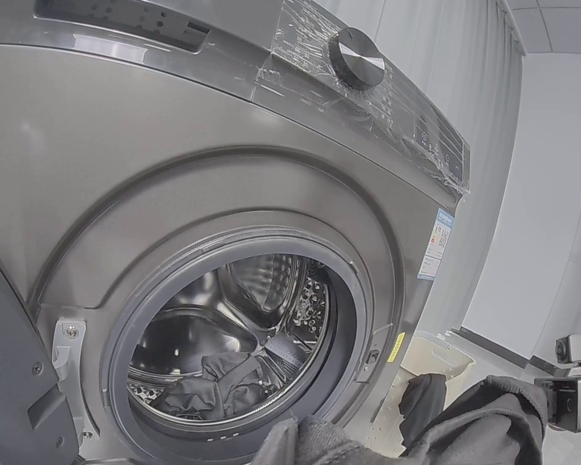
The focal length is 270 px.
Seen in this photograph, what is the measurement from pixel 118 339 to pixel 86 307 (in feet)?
0.119

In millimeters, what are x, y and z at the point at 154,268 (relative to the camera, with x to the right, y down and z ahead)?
(-105, 25, 194)

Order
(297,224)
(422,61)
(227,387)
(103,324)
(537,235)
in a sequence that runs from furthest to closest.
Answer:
1. (537,235)
2. (422,61)
3. (227,387)
4. (297,224)
5. (103,324)

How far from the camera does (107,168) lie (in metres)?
0.159

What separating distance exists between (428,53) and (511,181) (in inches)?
62.33

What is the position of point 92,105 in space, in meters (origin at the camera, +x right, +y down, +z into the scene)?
(-0.124, -0.085, 0.145)

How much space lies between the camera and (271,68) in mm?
197

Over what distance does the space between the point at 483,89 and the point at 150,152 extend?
2159 millimetres

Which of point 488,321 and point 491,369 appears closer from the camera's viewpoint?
point 491,369

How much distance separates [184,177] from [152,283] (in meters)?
0.083

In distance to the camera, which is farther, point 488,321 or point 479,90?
point 488,321

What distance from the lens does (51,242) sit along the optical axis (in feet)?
0.479

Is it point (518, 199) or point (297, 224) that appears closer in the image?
point (297, 224)

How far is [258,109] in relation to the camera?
0.663ft

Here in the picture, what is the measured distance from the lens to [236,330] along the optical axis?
587 mm

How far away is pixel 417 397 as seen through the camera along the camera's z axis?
1.761ft

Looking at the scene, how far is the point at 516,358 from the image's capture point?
67.72 inches

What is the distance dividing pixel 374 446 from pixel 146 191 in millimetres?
837

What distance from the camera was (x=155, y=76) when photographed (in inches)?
6.33

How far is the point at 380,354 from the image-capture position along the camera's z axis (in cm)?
38.8

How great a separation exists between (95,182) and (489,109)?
7.507 ft

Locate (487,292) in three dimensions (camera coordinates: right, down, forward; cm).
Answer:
(176.2, 47.6, 202.8)

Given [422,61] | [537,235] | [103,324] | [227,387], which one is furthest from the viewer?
[537,235]
